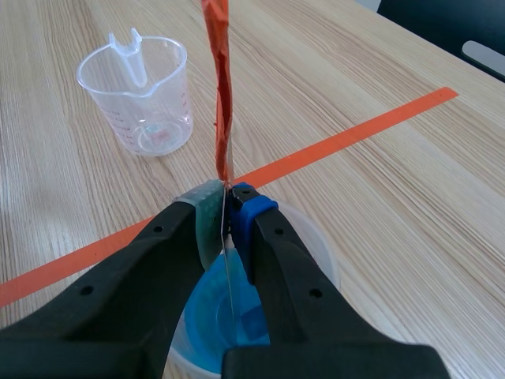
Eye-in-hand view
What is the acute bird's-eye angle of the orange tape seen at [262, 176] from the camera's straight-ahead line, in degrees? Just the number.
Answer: 66
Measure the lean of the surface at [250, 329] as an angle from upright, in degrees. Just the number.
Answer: 85
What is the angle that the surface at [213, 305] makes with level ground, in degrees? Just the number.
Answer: 26
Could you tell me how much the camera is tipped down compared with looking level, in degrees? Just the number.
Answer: 54
